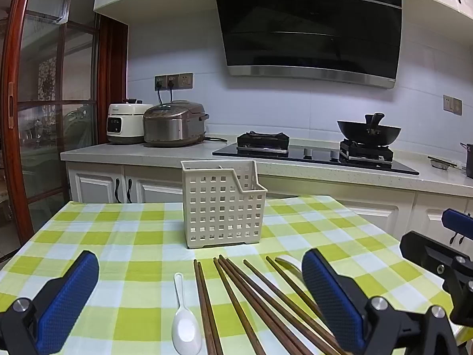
[request] Cutting the print down the middle and keeping only the right piece, would you still have most of the black wok?
A) no
B) yes
[reply] B
[request] Want the black wok farther from the image centre? Push it from which side, right or left?
A) left
B) right
[reply] A
